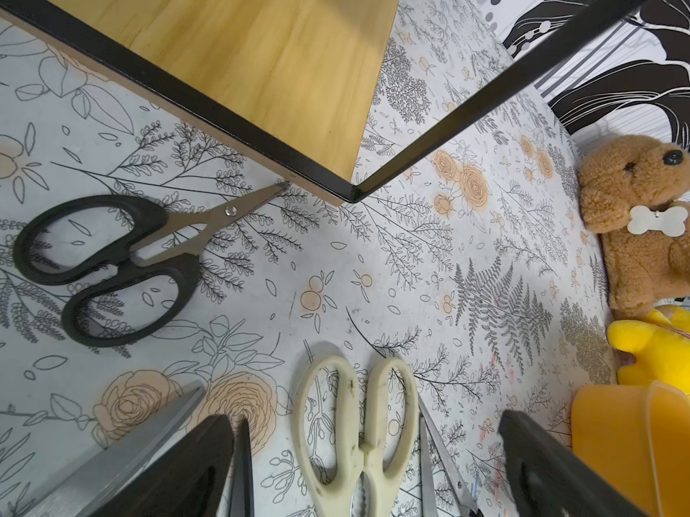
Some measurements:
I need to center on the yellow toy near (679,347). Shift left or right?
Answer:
right
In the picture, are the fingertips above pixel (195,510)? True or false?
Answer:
true
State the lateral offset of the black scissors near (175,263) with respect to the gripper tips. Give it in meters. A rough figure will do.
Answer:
left by 0.08 meters
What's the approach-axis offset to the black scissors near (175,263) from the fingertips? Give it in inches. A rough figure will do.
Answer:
approx. 2 inches
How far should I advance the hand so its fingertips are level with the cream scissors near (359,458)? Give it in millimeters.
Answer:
approx. 34 millimeters
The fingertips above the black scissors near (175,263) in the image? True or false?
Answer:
false
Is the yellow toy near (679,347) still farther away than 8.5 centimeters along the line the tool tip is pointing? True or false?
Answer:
true
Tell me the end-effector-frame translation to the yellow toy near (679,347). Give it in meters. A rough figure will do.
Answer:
right by 0.37 meters, down by 0.15 meters and forward by 0.19 meters
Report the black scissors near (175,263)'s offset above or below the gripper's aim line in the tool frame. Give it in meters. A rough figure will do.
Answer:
up by 0.03 meters
